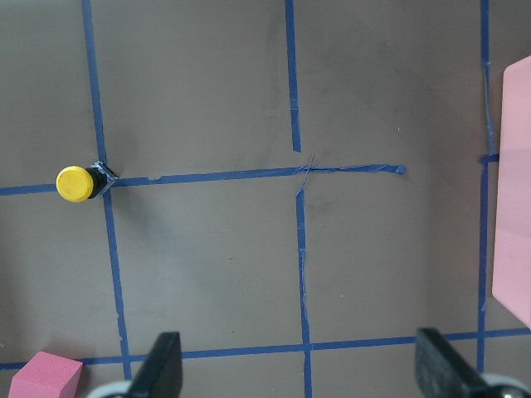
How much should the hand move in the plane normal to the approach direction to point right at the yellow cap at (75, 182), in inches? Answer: 8.5 inches left / 2.0 inches up
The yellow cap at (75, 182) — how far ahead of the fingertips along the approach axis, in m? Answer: 0.249 metres
